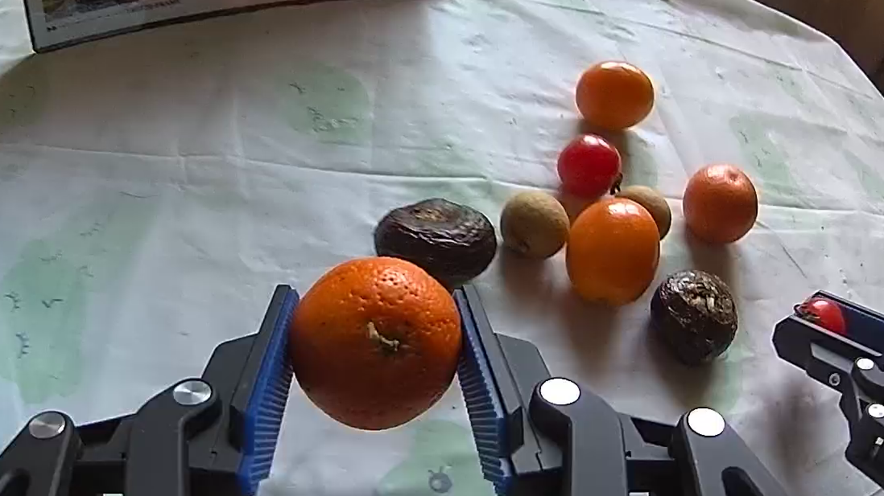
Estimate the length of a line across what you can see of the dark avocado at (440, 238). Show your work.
Physical size ≈ 3.9 cm
Opposite edges: (387, 213), (490, 262)
Apparent size = √((490 − 387)² + (262 − 213)²) = 114 px
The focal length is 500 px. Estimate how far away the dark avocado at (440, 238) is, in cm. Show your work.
Depth = focal length × physical size ÷ apparent size = 500 × 3.9 ÷ 114 = 17.1 cm
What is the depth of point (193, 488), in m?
0.061
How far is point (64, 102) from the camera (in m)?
0.235
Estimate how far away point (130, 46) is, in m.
0.276
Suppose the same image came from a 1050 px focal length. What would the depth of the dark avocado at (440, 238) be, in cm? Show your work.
Depth = focal length × physical size ÷ apparent size = 1050 × 3.9 ÷ 114 = 35.9 cm
